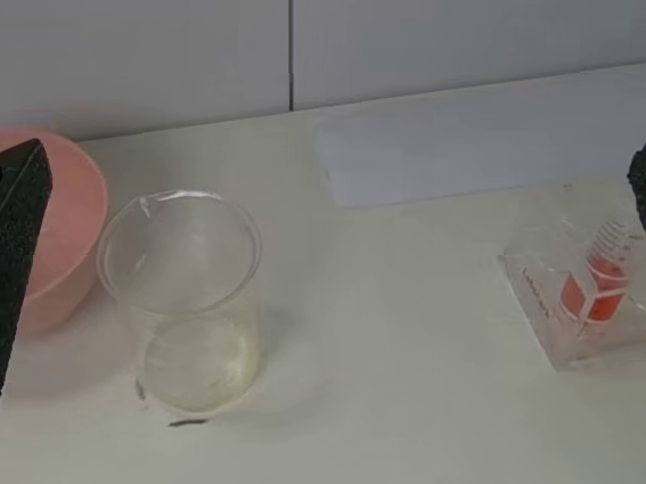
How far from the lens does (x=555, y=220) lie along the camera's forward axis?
423 mm

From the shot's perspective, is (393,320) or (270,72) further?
(270,72)

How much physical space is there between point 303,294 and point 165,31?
0.208 m

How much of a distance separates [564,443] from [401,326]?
0.367 ft

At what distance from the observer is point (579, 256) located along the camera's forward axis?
41.2cm

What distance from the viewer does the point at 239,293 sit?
34.2 cm

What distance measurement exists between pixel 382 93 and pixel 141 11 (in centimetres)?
20.9

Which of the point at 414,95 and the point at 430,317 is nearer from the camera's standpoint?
the point at 430,317

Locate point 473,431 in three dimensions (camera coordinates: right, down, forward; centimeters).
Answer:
(8.3, 10.5, 42.4)

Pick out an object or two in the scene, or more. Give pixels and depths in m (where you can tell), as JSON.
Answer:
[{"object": "bowl", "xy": [59, 237], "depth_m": 0.477}, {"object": "beaker", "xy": [182, 300]}]

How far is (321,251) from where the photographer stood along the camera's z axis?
500mm

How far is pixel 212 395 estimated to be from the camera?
0.417m

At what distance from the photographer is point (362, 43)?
0.556 meters

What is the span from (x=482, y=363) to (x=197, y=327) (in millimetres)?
186

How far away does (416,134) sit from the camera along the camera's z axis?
56.8 cm

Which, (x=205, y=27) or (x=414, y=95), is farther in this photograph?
(x=414, y=95)

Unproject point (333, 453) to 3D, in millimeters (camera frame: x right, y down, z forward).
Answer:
(5, 115, 413)

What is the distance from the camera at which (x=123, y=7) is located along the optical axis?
0.482m
